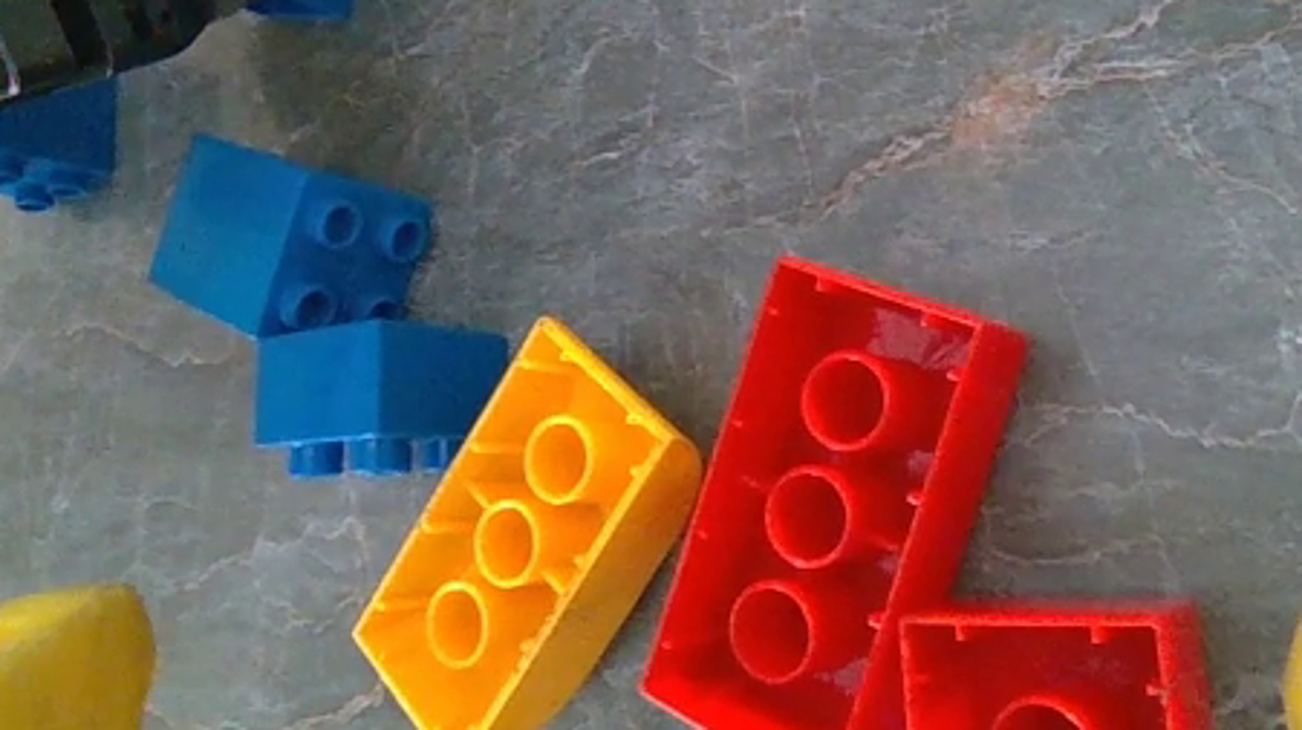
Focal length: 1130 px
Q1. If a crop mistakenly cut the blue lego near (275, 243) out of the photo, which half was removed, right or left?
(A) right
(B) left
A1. B

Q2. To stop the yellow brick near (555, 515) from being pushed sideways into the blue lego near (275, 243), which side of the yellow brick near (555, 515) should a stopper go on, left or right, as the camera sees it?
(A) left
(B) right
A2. A

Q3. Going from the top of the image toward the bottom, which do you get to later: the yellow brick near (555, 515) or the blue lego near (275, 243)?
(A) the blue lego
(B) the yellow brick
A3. B

